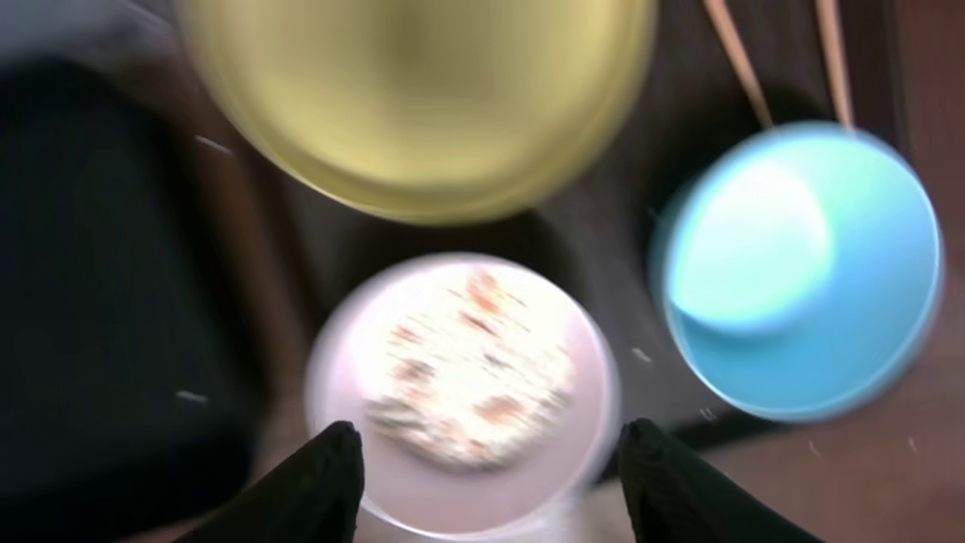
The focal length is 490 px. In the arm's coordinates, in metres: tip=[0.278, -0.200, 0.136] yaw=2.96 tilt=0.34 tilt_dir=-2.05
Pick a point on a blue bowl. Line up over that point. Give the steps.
Blue bowl: at (798, 272)
Where the gripper would land: (454, 310)
Gap right in the picture ≈ 0.171 m
Gap up in the picture ≈ 0.015 m
Picture right, in the arm's axes = (cos(yaw), sin(yaw)) = (cos(2.96), sin(2.96)) = (-0.984, 0.181)
Picture up, in the arm's axes = (-sin(yaw), cos(yaw)) = (-0.181, -0.984)
Move = gap right × picture right + gap up × picture up = 0.171 × (-0.984, 0.181) + 0.015 × (-0.181, -0.984) = (-0.171, 0.016) m
New position = tip + move = (0.278, -0.200) + (-0.171, 0.016) = (0.107, -0.184) m
Length of the move = √((-0.171)² + 0.016²) = 0.172 m
Lined up already (within 0.02 m)? 0.172 ≥ 0.02, so no
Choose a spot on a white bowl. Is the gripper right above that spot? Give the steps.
White bowl: at (469, 362)
Where the gripper would land: (454, 310)
Gap right in the picture ≈ 0.007 m
Gap up in the picture ≈ -0.026 m
Picture right, in the arm's axes = (cos(yaw), sin(yaw)) = (cos(2.96), sin(2.96)) = (-0.984, 0.181)
Picture up, in the arm's axes = (-sin(yaw), cos(yaw)) = (-0.181, -0.984)
Move = gap right × picture right + gap up × picture up = 0.007 × (-0.984, 0.181) + (-0.026) × (-0.181, -0.984) = (-0.002, 0.027) m
New position = tip + move = (0.278, -0.200) + (-0.002, 0.027) = (0.276, -0.173) m
Length of the move = √((-0.002)² + 0.027²) = 0.027 m
Lined up (within 0.02 m)? 0.027 ≥ 0.02, so no
